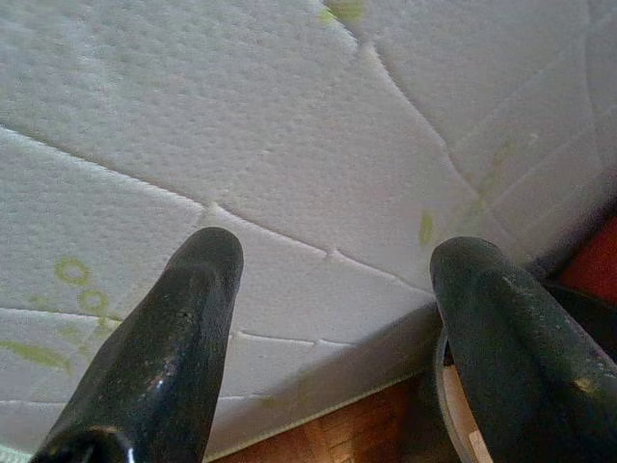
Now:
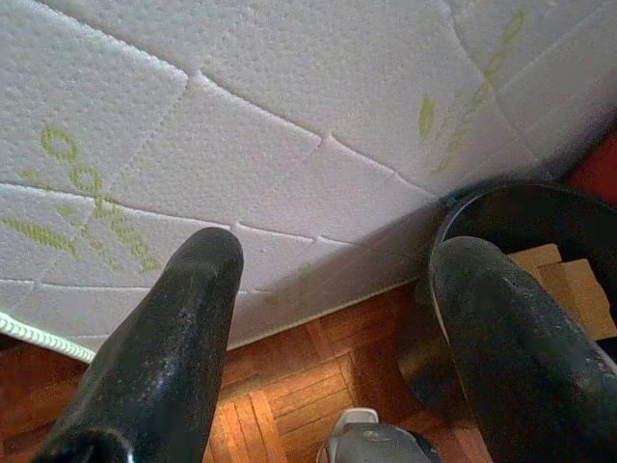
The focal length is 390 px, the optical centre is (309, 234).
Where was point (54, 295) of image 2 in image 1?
[40, 413]
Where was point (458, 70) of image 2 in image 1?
[454, 189]
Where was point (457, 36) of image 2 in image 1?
[453, 162]
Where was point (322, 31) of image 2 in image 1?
[331, 165]
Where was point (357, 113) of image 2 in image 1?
[361, 230]
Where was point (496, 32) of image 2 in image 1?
[488, 157]
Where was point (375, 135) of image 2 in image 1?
[377, 247]
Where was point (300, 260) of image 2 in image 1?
[300, 364]
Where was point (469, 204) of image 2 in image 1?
hidden
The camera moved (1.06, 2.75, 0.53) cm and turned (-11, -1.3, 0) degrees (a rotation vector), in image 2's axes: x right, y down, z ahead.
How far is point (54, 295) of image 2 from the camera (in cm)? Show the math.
Match in image 1: (40, 413)
Lens distortion: small
With the camera's turn undone = (40, 413) rotated by (11, 1.3, 0) degrees = (69, 327)
Parallax in y = 327 - 295 = 32 px
Pixels from centre = 327 - 234 = 93 px
Depth = (focal length · move down - pixels from centre · move ahead) / parallax = (390 · 2.75 - 93 · 0.53) / 32 = (1072.5 - 49.29) / 32 = 1023.21 / 32 = 32.0 cm
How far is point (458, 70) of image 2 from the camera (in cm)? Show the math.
Match in image 1: (454, 189)
Lens distortion: small
With the camera's turn undone = (454, 189) rotated by (11, 1.3, 0) degrees = (471, 110)
Parallax in y = 110 - 70 = 40 px
Pixels from centre = 110 - 234 = -124 px
Depth = (focal length · move down - pixels from centre · move ahead) / parallax = (390 · 2.75 - (-124) · 0.53) / 40 = (1072.5 - (-65.72)) / 40 = 1138.22 / 40 = 28.5 cm
